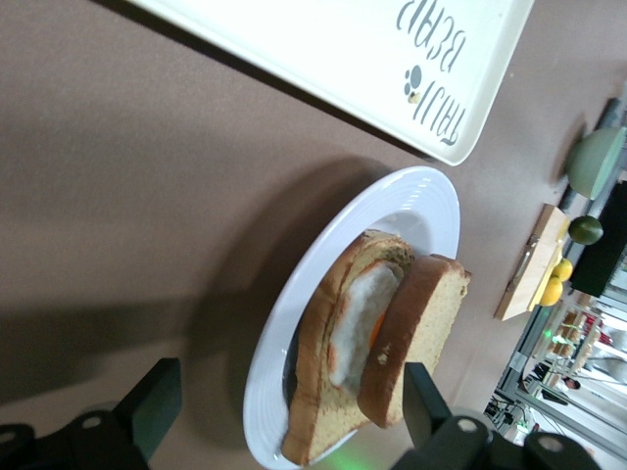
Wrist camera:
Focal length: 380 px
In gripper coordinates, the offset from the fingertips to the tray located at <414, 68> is 7.1 cm right, 16.2 cm up and 8.4 cm forward.
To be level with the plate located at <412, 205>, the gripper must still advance 8.1 cm.
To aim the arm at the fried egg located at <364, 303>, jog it 3.9 cm right and 1.8 cm up.
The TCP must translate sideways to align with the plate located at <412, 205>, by 7.1 cm right.
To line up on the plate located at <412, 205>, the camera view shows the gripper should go up.
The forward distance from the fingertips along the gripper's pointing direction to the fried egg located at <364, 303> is 6.6 cm.
